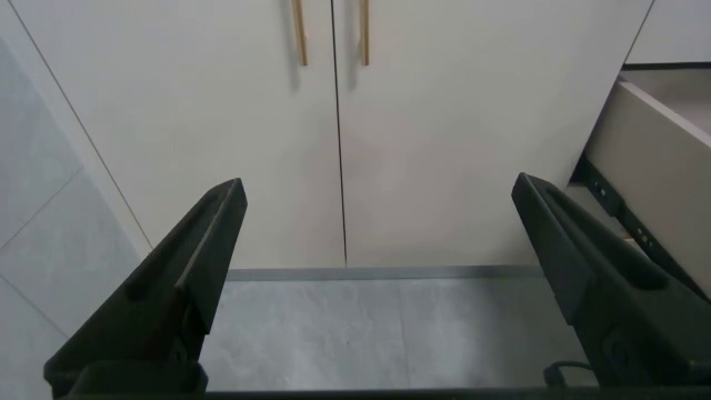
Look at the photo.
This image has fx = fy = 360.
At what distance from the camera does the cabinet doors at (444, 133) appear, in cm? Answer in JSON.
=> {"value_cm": 55.9}
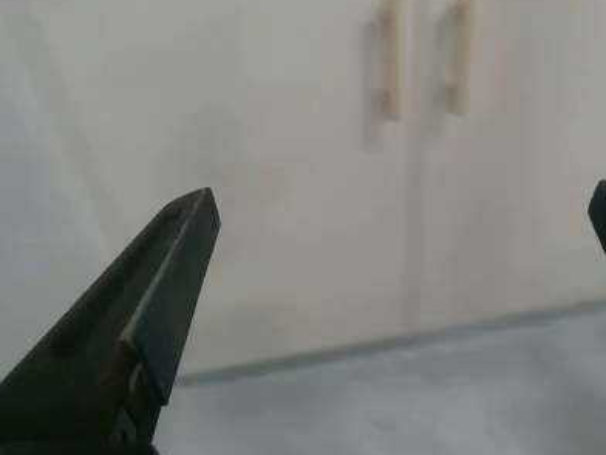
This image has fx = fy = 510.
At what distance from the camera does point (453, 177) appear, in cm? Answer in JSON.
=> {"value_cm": 67.1}
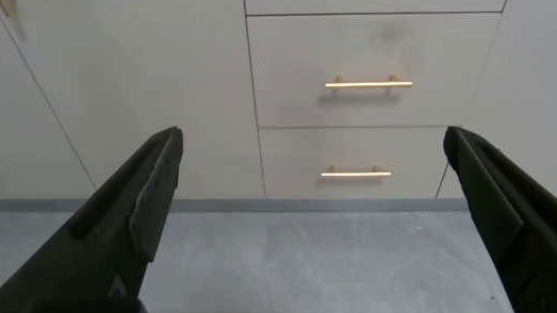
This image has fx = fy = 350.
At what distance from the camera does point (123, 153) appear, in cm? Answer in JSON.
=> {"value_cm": 74.4}
